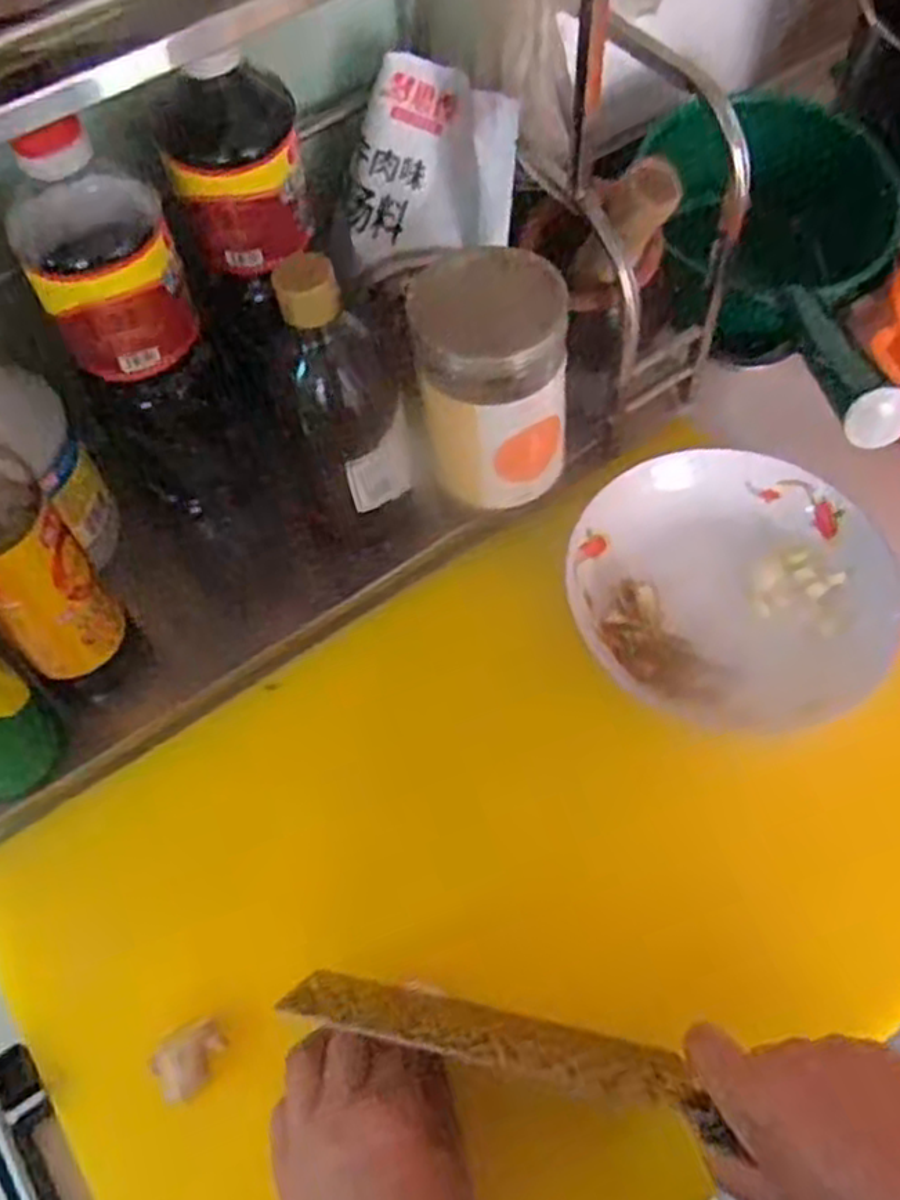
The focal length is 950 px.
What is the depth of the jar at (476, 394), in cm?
54.1
